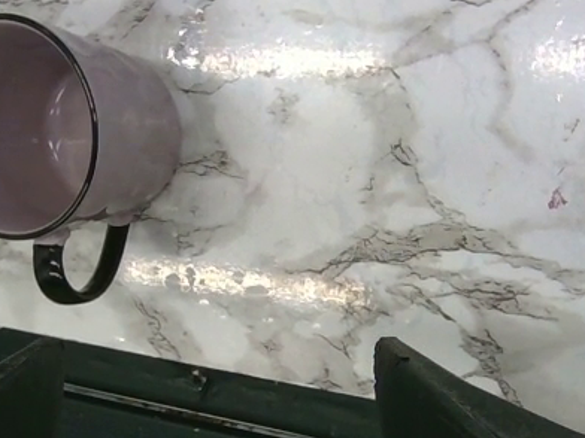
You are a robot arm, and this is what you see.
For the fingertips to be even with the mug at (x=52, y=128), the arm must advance 18.7 cm.
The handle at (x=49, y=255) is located 13.2 cm from the end effector's fingertips.
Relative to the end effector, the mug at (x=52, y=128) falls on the left.
